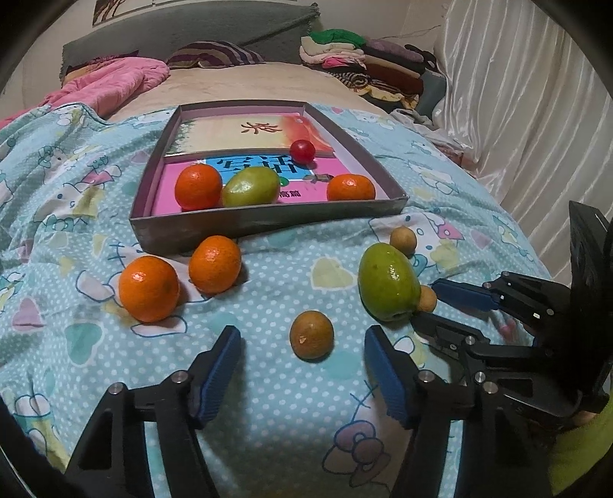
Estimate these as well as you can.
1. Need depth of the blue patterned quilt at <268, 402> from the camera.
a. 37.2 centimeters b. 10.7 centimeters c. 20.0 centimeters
b. 10.7 centimeters
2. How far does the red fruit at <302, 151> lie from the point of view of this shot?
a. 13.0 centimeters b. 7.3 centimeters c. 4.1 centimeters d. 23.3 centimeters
d. 23.3 centimeters
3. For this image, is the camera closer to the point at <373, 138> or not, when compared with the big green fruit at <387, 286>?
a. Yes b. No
b. No
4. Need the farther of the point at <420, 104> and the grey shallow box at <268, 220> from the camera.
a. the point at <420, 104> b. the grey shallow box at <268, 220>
a. the point at <420, 104>
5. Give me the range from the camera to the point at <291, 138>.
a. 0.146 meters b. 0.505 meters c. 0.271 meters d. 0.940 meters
c. 0.271 meters
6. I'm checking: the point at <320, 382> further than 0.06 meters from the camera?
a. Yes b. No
a. Yes
